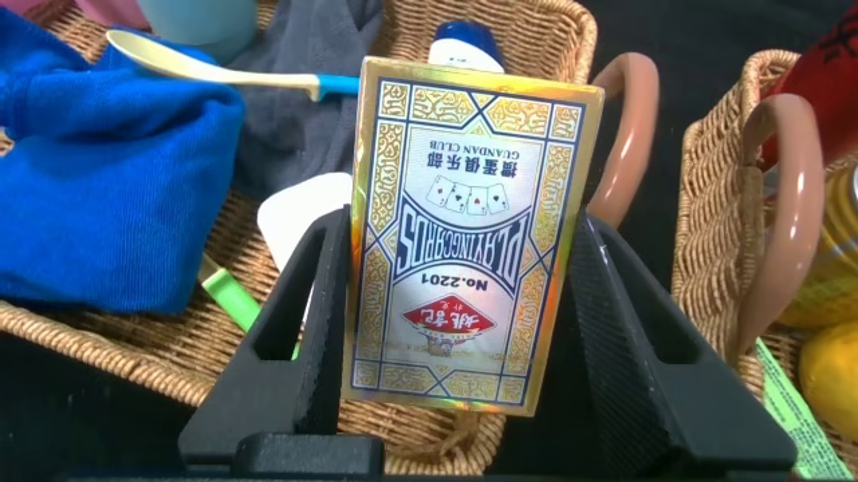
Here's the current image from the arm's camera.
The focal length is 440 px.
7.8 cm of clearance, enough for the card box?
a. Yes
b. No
a. Yes
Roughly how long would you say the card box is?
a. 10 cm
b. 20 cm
a. 10 cm
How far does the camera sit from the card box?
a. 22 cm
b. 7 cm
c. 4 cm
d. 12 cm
d. 12 cm
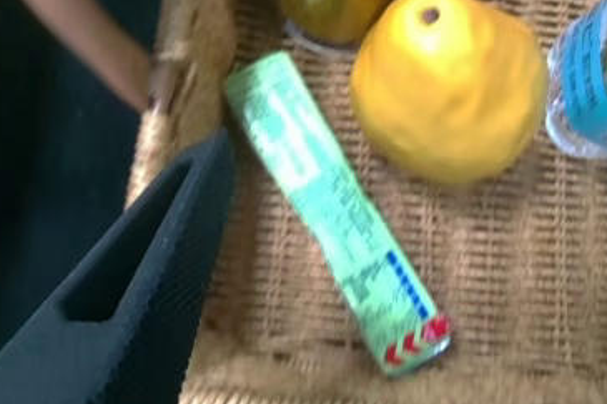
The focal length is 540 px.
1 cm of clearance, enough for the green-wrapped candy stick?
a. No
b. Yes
a. No
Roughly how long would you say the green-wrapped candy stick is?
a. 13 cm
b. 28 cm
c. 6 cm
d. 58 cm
a. 13 cm
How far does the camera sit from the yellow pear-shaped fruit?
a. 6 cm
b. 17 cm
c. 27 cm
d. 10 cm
b. 17 cm
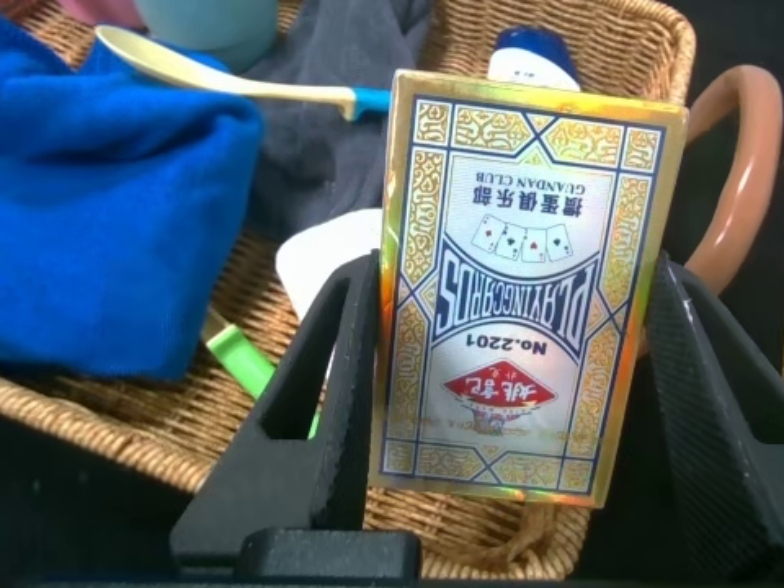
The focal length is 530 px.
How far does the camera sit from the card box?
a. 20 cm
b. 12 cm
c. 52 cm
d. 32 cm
b. 12 cm
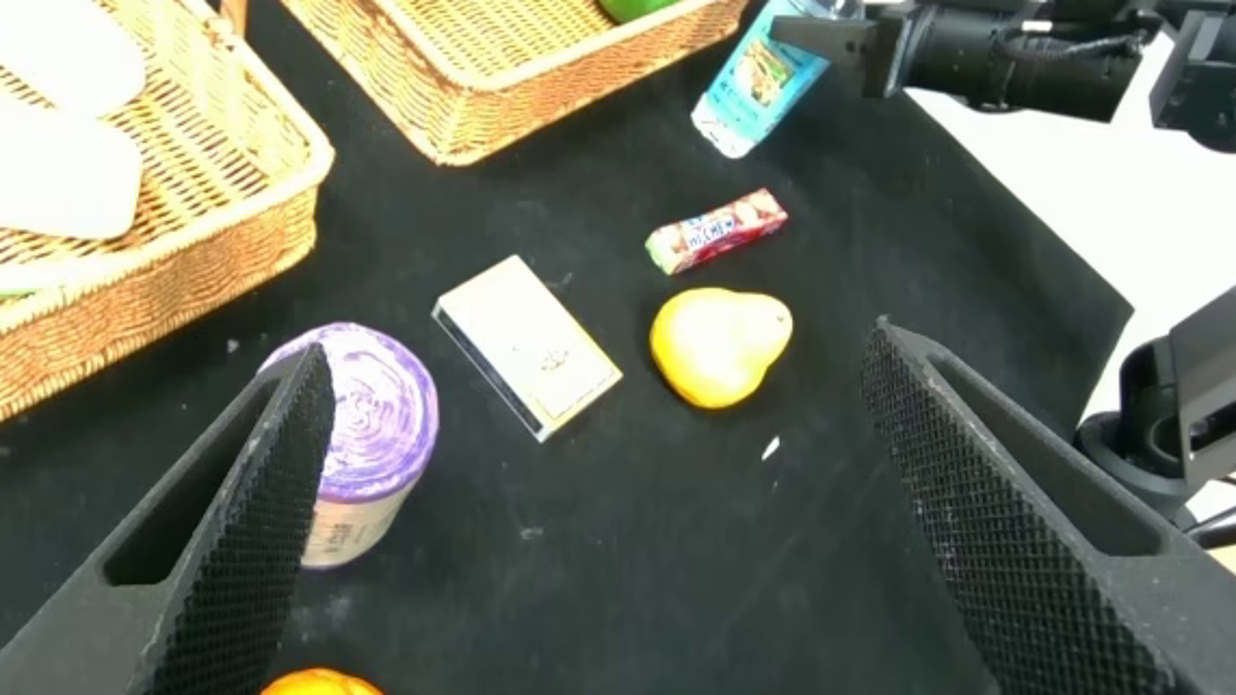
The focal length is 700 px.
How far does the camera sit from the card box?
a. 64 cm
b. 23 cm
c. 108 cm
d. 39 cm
d. 39 cm
